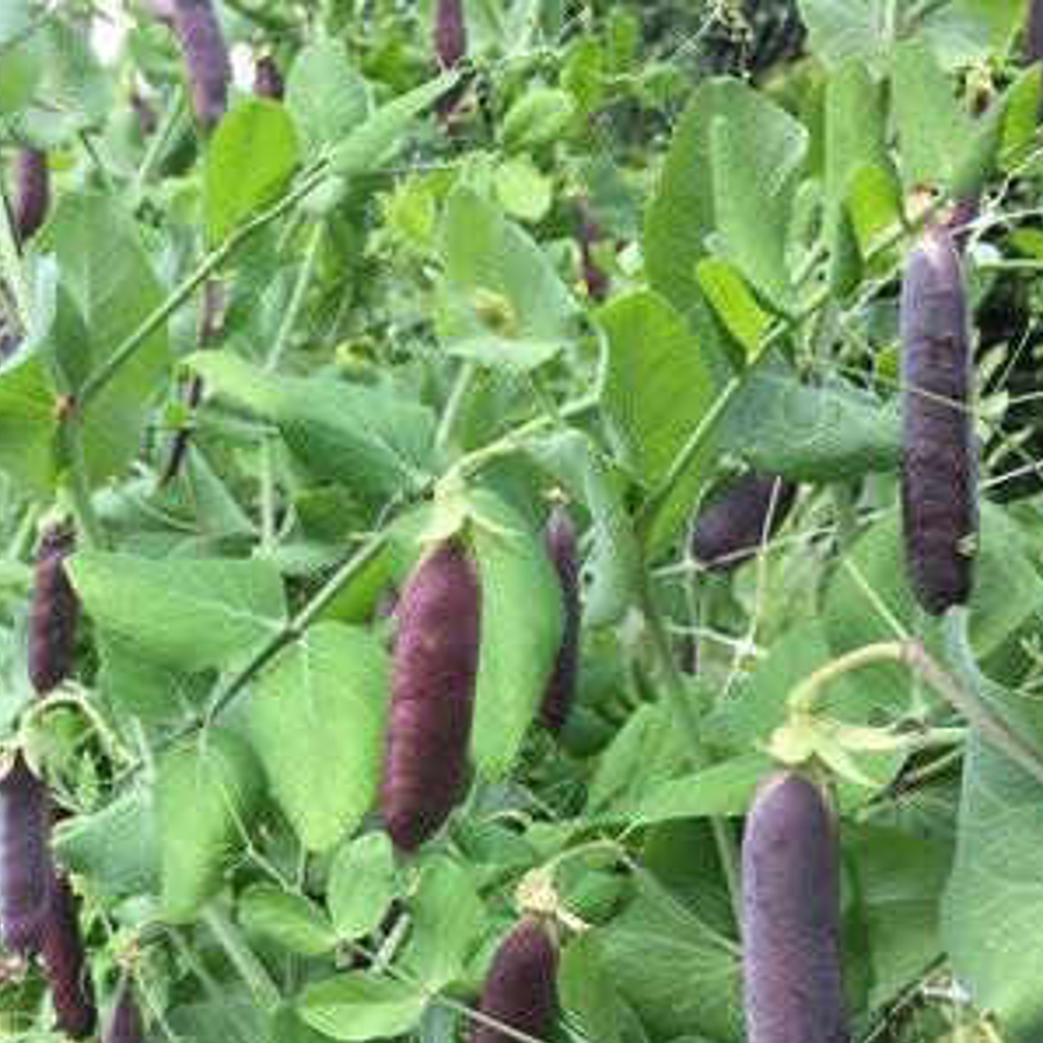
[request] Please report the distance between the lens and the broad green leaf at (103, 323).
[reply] About 56.7cm.
